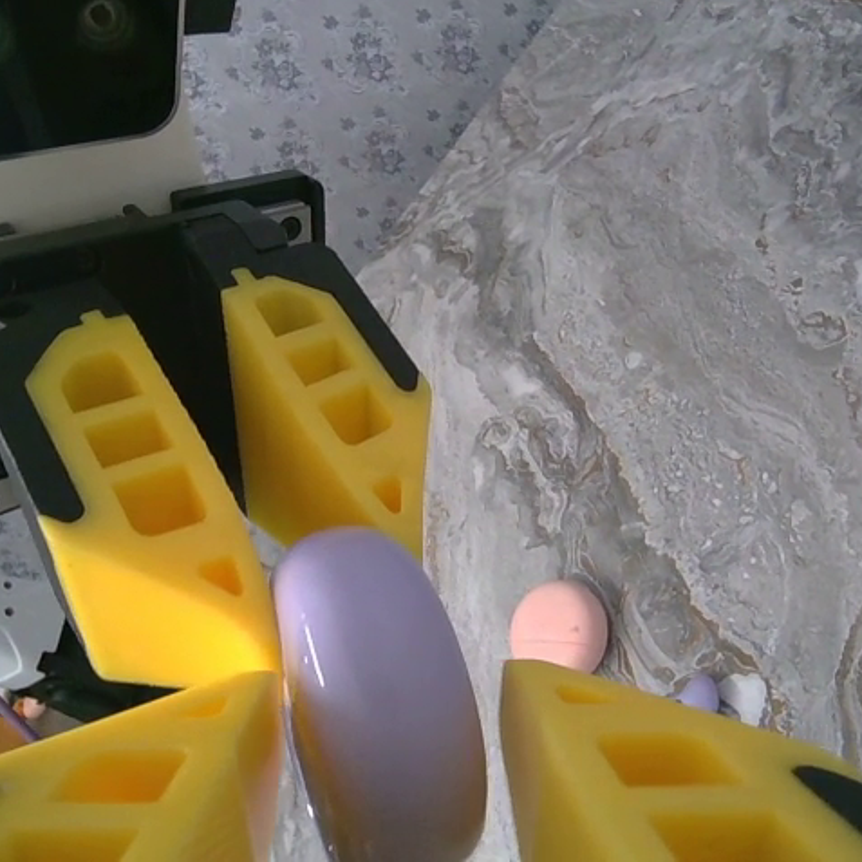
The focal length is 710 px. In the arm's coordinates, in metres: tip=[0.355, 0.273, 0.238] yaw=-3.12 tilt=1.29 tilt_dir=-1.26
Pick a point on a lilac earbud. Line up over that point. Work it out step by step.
Lilac earbud: pixel (700, 691)
Where the gripper would land: (389, 696)
Error right in the image ≈ -0.044 m (measured in the arm's xy plane; from this camera angle, the point appears right of the landing spot)
Error up in the image ≈ 0.067 m
Image right, in the arm's axes = (cos(yaw), sin(yaw)) = (cos(-3.12), sin(-3.12)) = (-1.000, -0.022)
Image up, in the arm's axes = (-sin(yaw), cos(yaw)) = (0.022, -1.000)
Move = error right × image right + error up × image up = -0.044 × (-1.000, -0.022) + 0.067 × (0.022, -1.000) = (0.045, -0.066) m
Target = tip + move = (0.355, 0.273) + (0.045, -0.066) = (0.400, 0.207) m
Distance to move = √(0.045² + (-0.066)²) = 0.080 m
Lined up before the move (within 0.02 m)? 0.080 ≥ 0.02, so no
